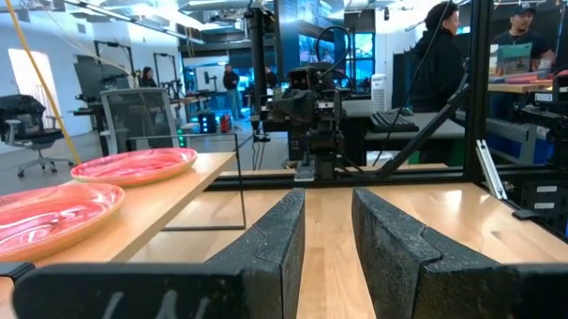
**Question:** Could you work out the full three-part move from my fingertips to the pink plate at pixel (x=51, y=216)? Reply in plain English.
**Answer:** Move 25.8 centimetres left, 10.4 centimetres down and 15.8 centimetres forward.

